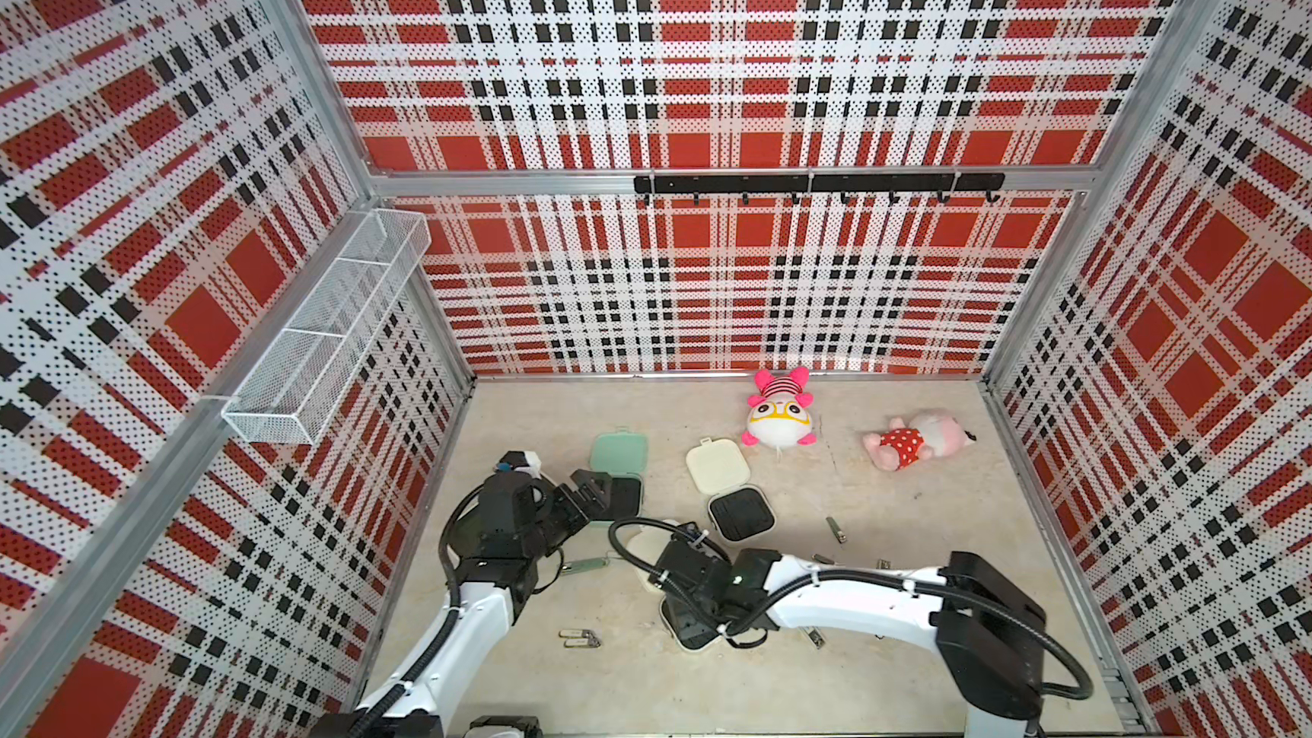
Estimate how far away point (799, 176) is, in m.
0.896
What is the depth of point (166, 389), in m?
0.587
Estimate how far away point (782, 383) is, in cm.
113.5
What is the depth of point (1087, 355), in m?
0.977
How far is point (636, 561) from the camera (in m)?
0.644
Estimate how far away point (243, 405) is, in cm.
63.7
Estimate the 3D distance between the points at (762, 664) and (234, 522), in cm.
72.0
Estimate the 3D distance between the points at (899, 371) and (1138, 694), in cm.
71.5
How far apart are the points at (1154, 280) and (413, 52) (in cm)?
112.0
